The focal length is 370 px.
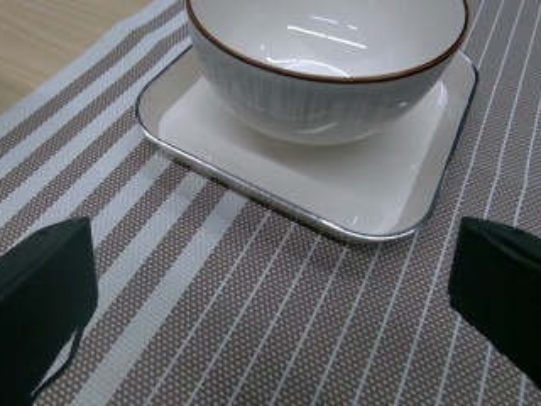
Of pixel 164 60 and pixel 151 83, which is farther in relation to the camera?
pixel 164 60

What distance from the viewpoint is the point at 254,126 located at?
159 mm

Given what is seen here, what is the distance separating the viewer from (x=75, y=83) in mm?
213

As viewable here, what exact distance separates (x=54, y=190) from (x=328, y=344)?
0.473 ft

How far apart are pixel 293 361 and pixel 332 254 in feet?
0.158

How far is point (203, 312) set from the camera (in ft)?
0.477

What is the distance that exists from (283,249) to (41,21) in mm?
241

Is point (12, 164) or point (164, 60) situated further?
point (164, 60)

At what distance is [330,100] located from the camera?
130 mm

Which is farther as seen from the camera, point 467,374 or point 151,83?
point 151,83

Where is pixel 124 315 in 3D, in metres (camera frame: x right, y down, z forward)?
(-0.058, 0.045, 0.142)

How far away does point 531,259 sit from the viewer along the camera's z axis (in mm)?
71

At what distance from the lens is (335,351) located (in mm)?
142

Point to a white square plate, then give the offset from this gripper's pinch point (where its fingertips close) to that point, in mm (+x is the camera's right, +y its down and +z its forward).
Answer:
(338, 181), offset (34, -17, 72)

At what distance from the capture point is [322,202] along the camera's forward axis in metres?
0.177

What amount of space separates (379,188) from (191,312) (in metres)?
0.105

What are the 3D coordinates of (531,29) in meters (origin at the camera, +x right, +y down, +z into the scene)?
(0.182, -0.121, 0.272)

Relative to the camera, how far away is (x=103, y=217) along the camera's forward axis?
16.5 cm
